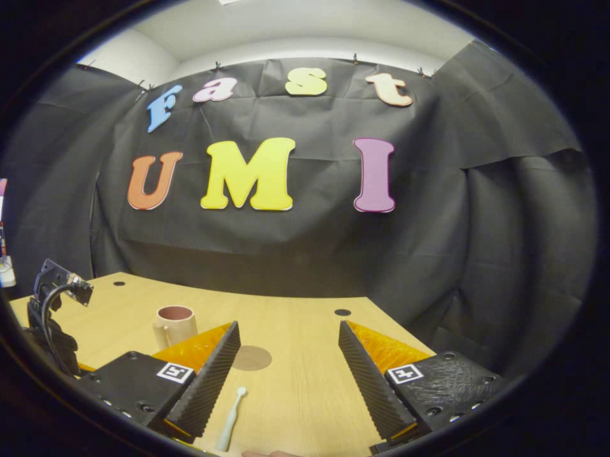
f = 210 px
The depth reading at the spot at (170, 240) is 697 millimetres.
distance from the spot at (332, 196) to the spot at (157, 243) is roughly 739 millimetres
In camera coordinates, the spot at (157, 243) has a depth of 694 millimetres.
